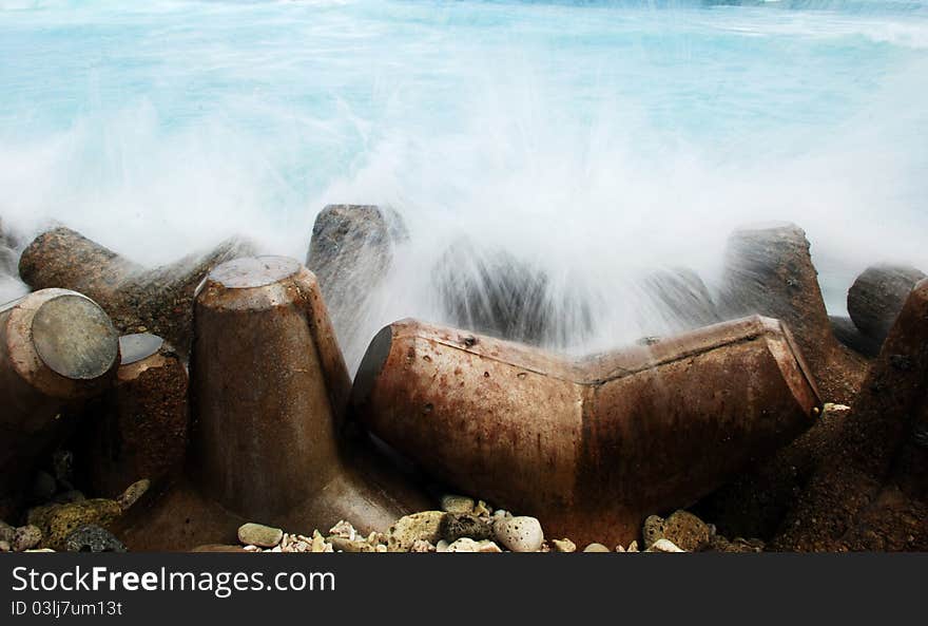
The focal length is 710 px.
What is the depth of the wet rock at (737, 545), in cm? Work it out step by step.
Edges: (708, 543), (764, 547)
Real size ≈ 17.3 cm
Size in the image = √((764 − 708)² + (547 − 543)²) = 56 px
Distance from the camera = focal length × real size ÷ size in the image = 710 × 17.3 ÷ 56 = 219.3 cm
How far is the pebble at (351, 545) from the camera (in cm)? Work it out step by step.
Edges: (331, 544), (371, 547)
Real size ≈ 11.3 cm
Size in the image = √((371 − 331)² + (547 − 544)²) = 40 px
Distance from the camera = focal length × real size ÷ size in the image = 710 × 11.3 ÷ 40 = 200.6 cm
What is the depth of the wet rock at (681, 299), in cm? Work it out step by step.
Edges: (650, 295), (711, 295)
Real size ≈ 27.8 cm
Size in the image = 711 − 650 = 61 px
Distance from the camera = focal length × real size ÷ size in the image = 710 × 27.8 ÷ 61 = 323.6 cm
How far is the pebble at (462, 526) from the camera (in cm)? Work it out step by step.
Edges: (438, 527), (492, 527)
Real size ≈ 15.2 cm
Size in the image = 492 − 438 = 54 px
Distance from the camera = focal length × real size ÷ size in the image = 710 × 15.2 ÷ 54 = 199.9 cm
